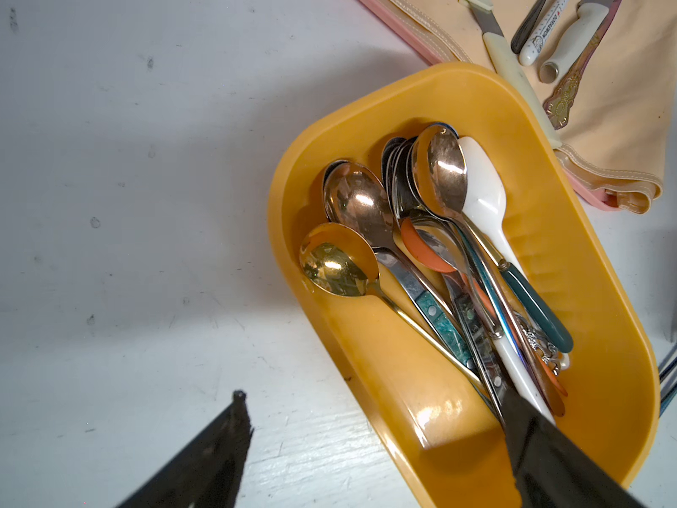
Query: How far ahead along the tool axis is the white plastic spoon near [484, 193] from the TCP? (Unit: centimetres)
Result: 13.1
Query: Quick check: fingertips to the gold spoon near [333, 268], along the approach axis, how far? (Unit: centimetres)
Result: 7.4
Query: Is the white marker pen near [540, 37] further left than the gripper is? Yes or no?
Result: no
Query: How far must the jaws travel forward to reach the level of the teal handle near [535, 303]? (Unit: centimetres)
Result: 10.5
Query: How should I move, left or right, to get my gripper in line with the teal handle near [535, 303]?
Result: right
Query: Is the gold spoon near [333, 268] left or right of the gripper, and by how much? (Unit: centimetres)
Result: left by 2.4
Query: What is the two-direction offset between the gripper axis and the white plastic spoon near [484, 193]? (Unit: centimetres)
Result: right by 7.5; up by 3.1
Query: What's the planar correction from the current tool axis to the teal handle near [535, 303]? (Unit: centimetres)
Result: right by 11.5; down by 3.8
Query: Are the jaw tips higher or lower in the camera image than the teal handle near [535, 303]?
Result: lower
